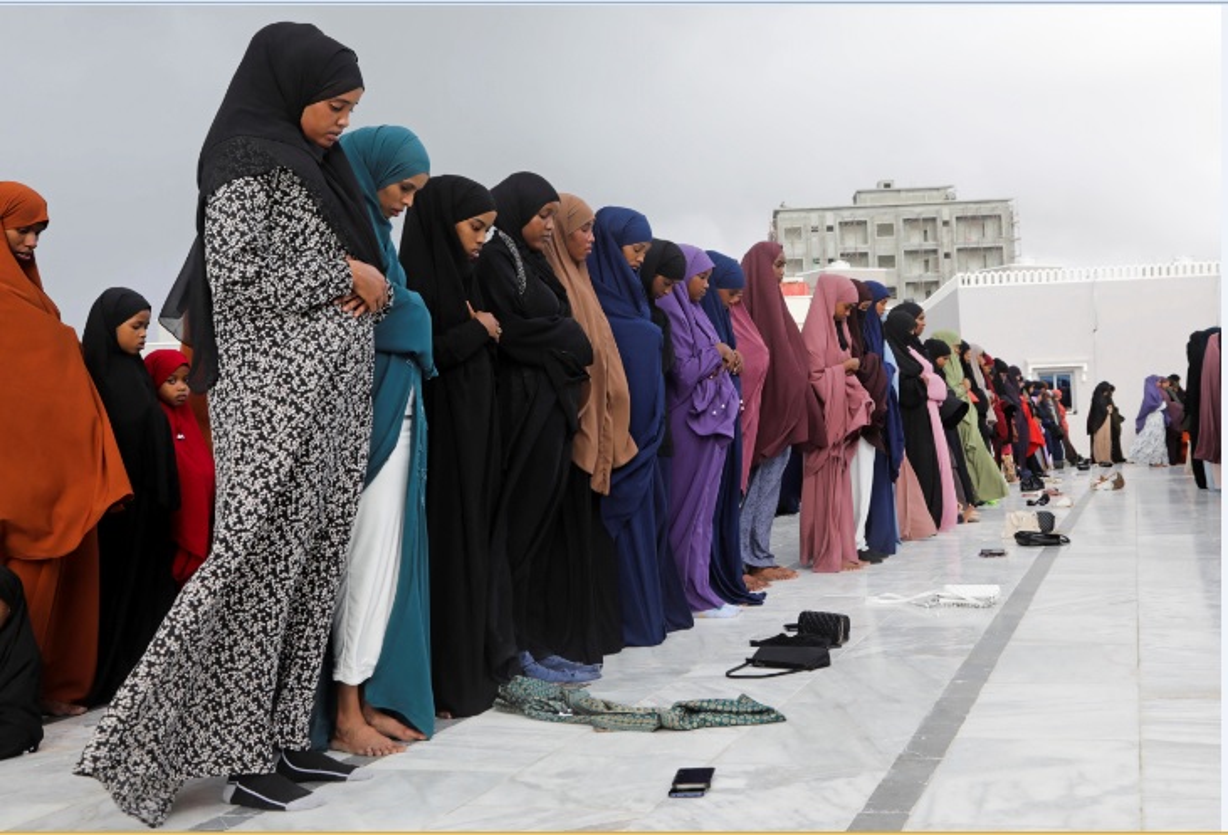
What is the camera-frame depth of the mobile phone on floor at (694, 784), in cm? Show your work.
Edges: (671, 782), (712, 782)
Actual span across the view ≈ 8.4 cm
Span in pixels = 712 - 671 = 41 px
Focal length ≈ 1320 px
Distance = focal length · actual span / span in pixels = 1320 · 8.4 / 41 = 270.4 cm
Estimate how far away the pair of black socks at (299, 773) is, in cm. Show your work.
Edges: (227, 783), (354, 772)
Actual span across the view ≈ 26.2 cm
Span in pixels = √((354 - 227)² + (783 - 772)²) = 127 px
Distance = focal length · actual span / span in pixels = 1320 · 26.2 / 127 = 272.3 cm
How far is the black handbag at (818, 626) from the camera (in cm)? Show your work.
Edges: (785, 624), (850, 634)
Actual span across the view ≈ 22.5 cm
Span in pixels = √((850 - 785)² + (634 - 624)²) = 66 px
Distance = focal length · actual span / span in pixels = 1320 · 22.5 / 66 = 450.0 cm
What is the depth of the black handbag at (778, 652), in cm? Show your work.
Edges: (725, 672), (830, 656)
Actual span across the view ≈ 33.3 cm
Span in pixels = √((830 - 725)² + (672 - 656)²) = 106 px
Distance = focal length · actual span / span in pixels = 1320 · 33.3 / 106 = 414.7 cm
